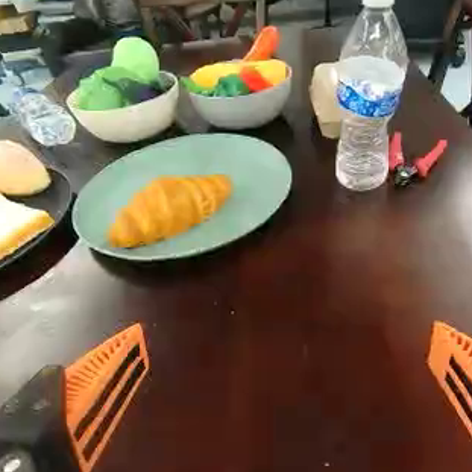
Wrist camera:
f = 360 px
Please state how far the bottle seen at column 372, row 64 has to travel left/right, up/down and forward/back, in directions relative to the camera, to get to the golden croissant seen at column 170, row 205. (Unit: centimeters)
19.5 to the left / 12.4 down / 3.5 forward
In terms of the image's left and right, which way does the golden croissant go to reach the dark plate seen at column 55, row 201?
left
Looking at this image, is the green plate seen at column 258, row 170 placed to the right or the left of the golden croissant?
right
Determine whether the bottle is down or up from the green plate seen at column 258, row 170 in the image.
up
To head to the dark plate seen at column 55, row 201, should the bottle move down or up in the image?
down
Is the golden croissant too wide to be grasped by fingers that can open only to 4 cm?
yes
